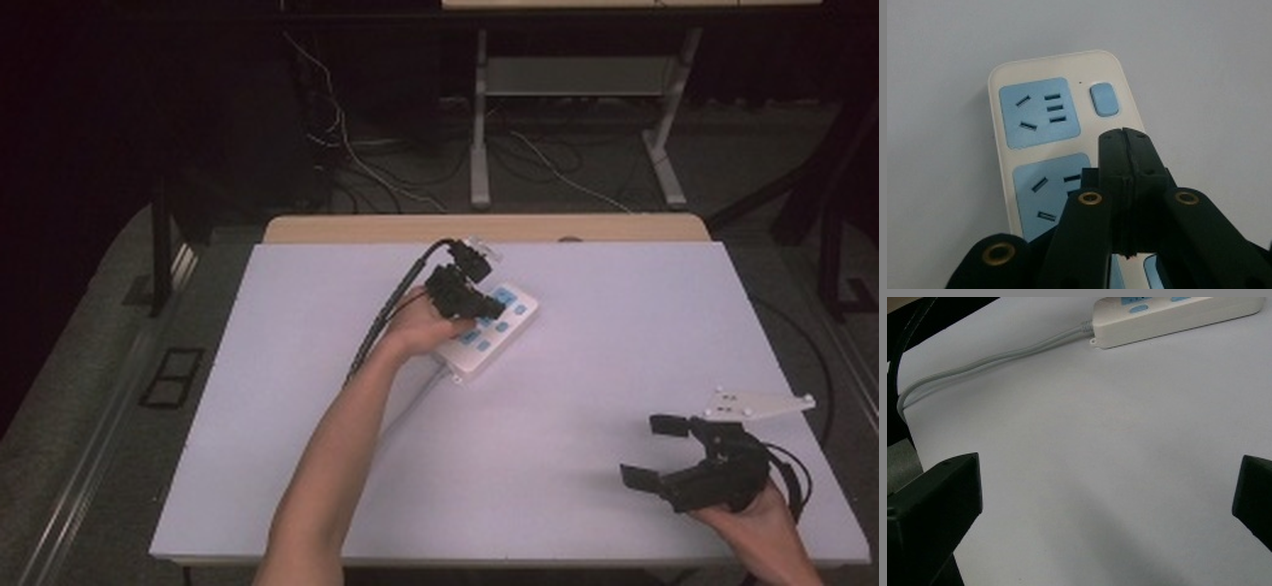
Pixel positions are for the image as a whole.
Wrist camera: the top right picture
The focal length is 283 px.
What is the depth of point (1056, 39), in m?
0.19
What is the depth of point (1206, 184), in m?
0.16
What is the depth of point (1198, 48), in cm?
20.3
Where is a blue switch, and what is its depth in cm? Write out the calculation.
Pixel: (1103, 99)
Edges: (1093, 103), (1115, 96)
Size in the image = √((1115 - 1093)² + (103 - 96)²) = 23 px
Physical size ≈ 1.2 cm
Distance = focal length × physical size / size in the image = 283 × 1.2 / 23 = 14.8 cm
